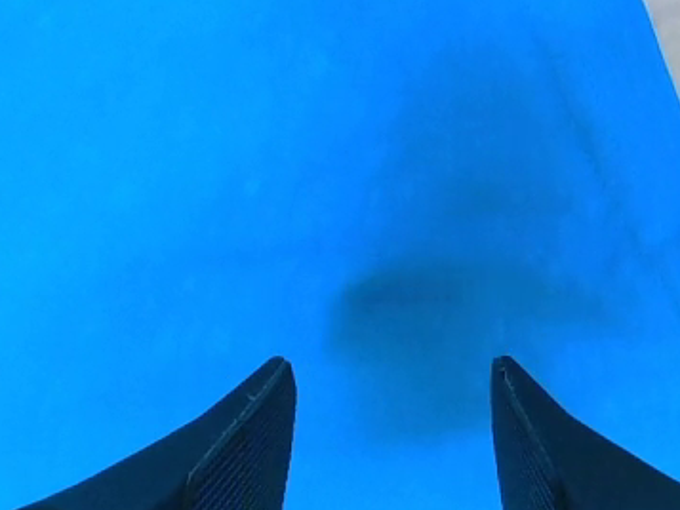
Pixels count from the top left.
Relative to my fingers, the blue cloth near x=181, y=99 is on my left.
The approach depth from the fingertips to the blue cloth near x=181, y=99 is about 5cm.
